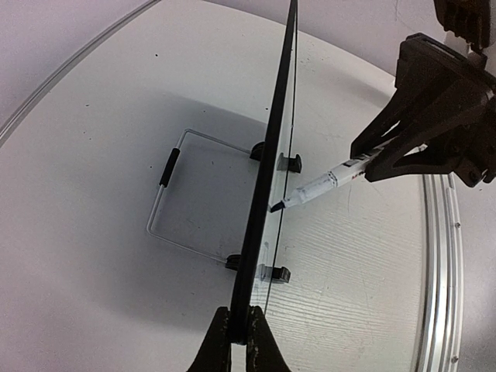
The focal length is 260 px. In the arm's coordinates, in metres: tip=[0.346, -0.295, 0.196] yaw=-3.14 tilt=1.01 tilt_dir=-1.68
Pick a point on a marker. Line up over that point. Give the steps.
Marker: at (343, 173)
Where the gripper would land: (242, 315)
Gap right in the image ~ 0.051 m
Gap up in the image ~ 0.065 m
Image right, in the arm's axes = (cos(yaw), sin(yaw)) = (cos(-3.14), sin(-3.14)) = (-1.000, -0.002)
Image up, in the arm's axes = (-sin(yaw), cos(yaw)) = (0.002, -1.000)
Move = gap right * image right + gap up * image up = 0.051 * (-1.000, -0.002) + 0.065 * (0.002, -1.000) = (-0.051, -0.065) m
New position = tip + move = (0.346, -0.295) + (-0.051, -0.065) = (0.295, -0.360) m
Length of the move = sqrt((-0.051)**2 + (-0.065)**2) = 0.083 m
Already lined up (within 0.02 m)? 0.083 >= 0.02, so no
